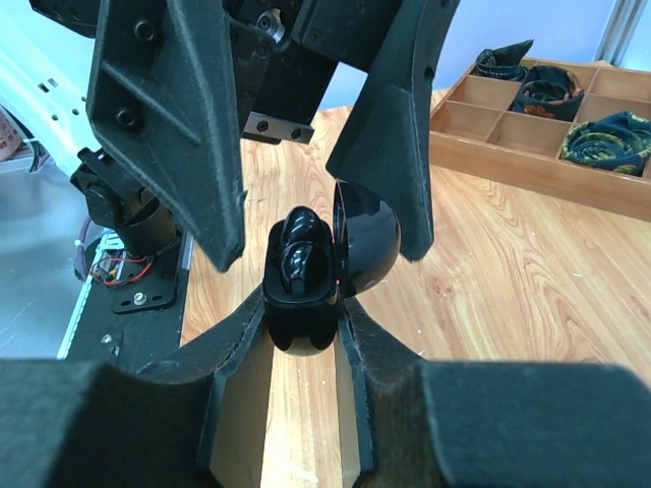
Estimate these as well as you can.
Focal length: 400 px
**If I'm looking through this camera, how far away is the point at (631,259)? Round it.**
16 inches

**If I'm looking through this camera, how far away is the point at (225,162)? Round it.**
4 inches

**If I'm looking through this camera, how far away is the point at (162,28)? Round it.**
5 inches

